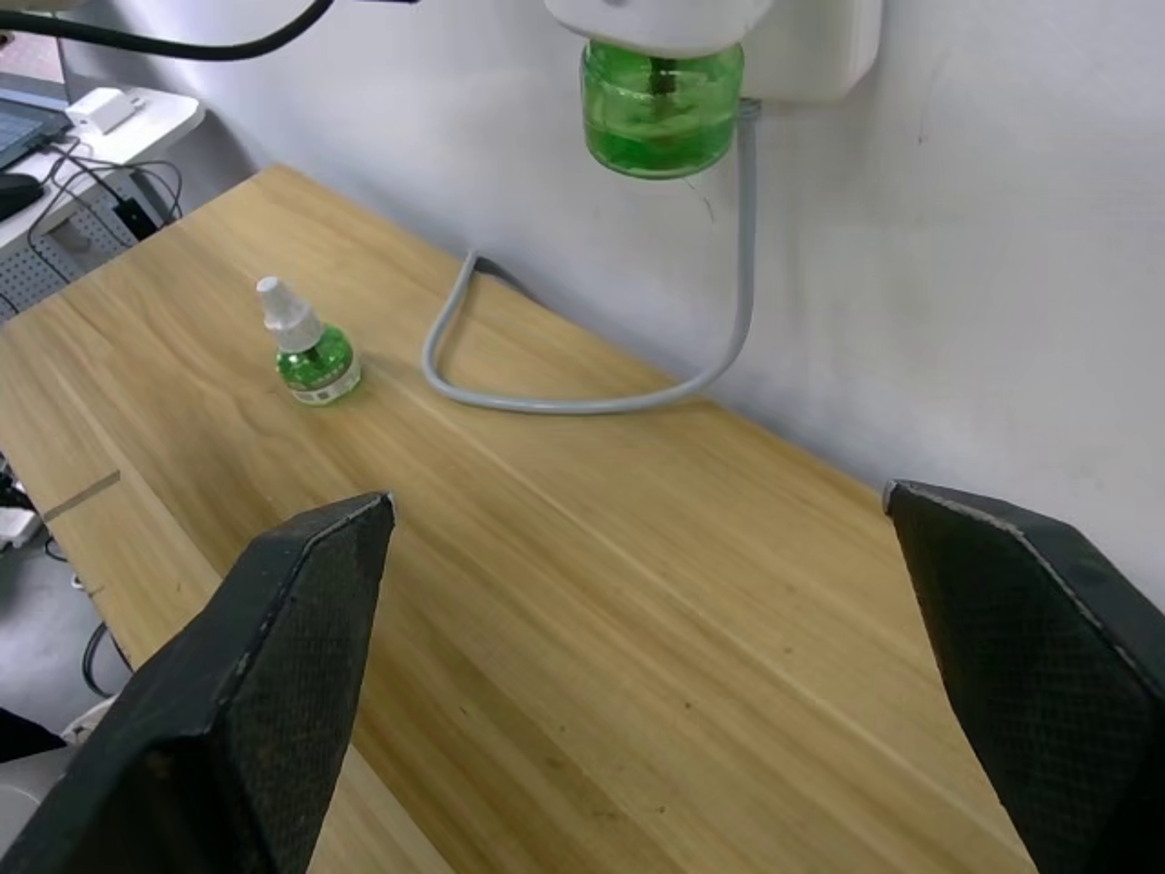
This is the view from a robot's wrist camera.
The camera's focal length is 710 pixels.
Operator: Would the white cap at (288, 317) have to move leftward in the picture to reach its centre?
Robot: no
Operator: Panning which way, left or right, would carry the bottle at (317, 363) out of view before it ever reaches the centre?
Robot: right
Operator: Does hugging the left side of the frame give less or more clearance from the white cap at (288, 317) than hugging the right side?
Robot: less
